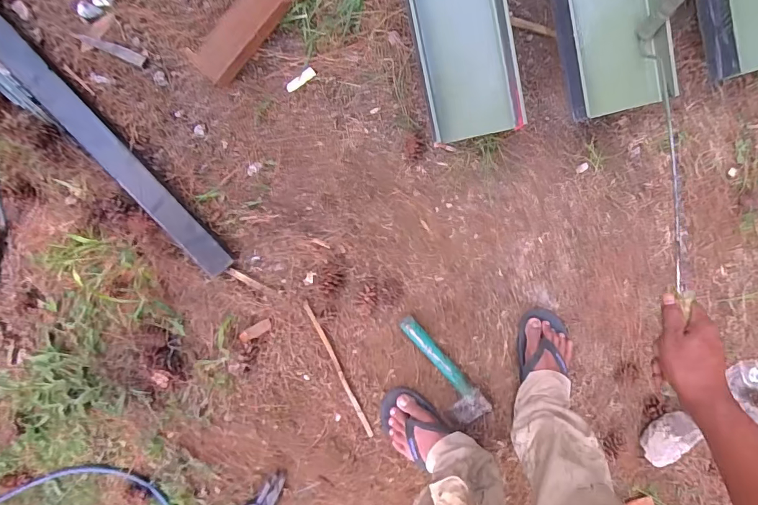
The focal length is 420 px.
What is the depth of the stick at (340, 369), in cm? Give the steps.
Edges: (305, 300), (372, 437)
Physical size parallel to the image plane ≈ 31.9 cm
Size in the image = √((372 - 305)² + (437 - 300)²) = 153 px
Depth = focal length · physical size / size in the image = 420 · 31.9 / 153 = 87.6 cm
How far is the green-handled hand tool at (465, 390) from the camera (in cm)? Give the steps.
Edges: (400, 321), (479, 418)
Physical size parallel to the image plane ≈ 26.0 cm
Size in the image = √((479 - 400)² + (418 - 321)²) = 125 px
Depth = focal length · physical size / size in the image = 420 · 26.0 / 125 = 87.4 cm
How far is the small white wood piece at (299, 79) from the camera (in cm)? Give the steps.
Edges: (287, 91), (314, 70)
Physical size parallel to the image plane ≈ 6.6 cm
Size in the image = √((314 - 287)² + (91 - 70)²) = 34 px
Depth = focal length · physical size / size in the image = 420 · 6.6 / 34 = 81.5 cm
